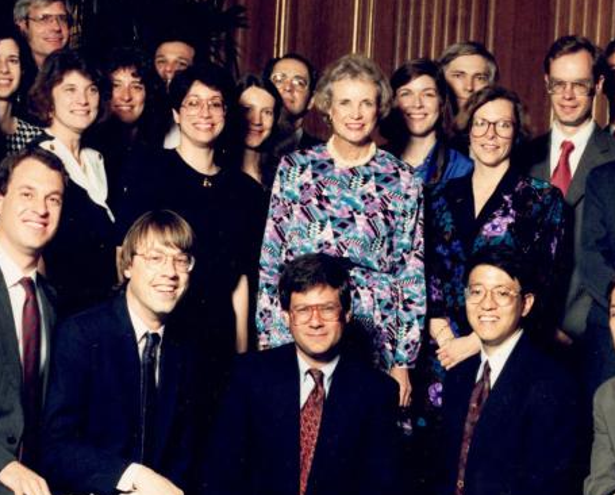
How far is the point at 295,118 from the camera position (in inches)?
213

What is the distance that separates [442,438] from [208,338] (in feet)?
2.47

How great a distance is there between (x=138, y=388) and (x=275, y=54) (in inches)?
157

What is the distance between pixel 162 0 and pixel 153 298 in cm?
271

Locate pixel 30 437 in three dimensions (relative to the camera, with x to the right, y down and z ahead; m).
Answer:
(-0.68, 0.46, 3.74)

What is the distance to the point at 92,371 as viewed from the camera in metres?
3.77

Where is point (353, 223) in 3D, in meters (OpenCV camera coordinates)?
(0.13, -0.07, 4.32)

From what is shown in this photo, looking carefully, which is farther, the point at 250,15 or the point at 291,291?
the point at 250,15

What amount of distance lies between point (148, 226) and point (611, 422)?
1.26 m

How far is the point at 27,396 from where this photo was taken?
3.72 m

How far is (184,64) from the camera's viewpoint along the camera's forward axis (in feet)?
18.3

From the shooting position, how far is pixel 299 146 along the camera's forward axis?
510 centimetres

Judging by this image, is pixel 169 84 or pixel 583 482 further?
pixel 169 84

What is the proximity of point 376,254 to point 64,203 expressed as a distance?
0.88 meters

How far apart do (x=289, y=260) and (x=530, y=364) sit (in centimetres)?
70

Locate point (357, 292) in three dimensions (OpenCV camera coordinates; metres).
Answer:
(0.14, 0.13, 4.29)

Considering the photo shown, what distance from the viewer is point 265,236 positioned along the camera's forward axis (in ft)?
14.4

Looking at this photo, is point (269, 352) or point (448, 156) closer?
point (269, 352)

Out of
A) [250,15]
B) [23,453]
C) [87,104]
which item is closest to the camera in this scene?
[23,453]

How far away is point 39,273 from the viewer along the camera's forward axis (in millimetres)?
3804

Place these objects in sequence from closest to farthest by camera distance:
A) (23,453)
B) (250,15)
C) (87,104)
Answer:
(23,453)
(87,104)
(250,15)

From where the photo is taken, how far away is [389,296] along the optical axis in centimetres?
430

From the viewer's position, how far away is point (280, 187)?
439 cm
